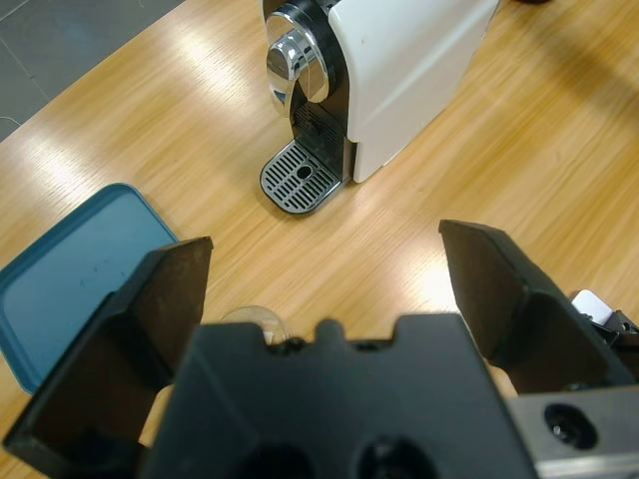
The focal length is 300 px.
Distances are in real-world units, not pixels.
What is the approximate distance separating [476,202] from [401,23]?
23.3 centimetres

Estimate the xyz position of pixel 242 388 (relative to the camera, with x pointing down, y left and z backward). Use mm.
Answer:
(21, 14, -48)

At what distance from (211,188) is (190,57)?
8.39 inches

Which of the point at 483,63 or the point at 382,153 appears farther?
the point at 483,63

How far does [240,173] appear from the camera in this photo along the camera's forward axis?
0.388 meters

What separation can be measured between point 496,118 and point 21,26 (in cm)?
231.6

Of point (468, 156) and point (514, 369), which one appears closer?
point (514, 369)

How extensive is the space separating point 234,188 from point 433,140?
269 millimetres

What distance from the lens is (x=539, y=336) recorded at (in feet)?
0.247

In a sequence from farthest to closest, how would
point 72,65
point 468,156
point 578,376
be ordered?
1. point 72,65
2. point 468,156
3. point 578,376

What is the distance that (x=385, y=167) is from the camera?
38.4cm

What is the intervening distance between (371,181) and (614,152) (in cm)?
32.4

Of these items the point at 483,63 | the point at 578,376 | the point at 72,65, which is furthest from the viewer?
the point at 72,65

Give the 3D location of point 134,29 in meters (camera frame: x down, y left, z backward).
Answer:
(-1.094, 0.914, -1.380)

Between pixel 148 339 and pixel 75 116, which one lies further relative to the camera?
pixel 75 116

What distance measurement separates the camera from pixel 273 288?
35.4 cm

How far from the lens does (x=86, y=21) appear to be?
1.401 m

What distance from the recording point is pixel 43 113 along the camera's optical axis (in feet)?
1.360

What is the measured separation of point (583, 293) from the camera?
332mm

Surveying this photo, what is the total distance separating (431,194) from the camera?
1.227ft

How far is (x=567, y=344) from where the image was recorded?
2.64 inches

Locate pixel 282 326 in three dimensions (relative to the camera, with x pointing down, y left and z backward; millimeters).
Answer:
(78, 50, -337)

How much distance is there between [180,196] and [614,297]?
541 mm
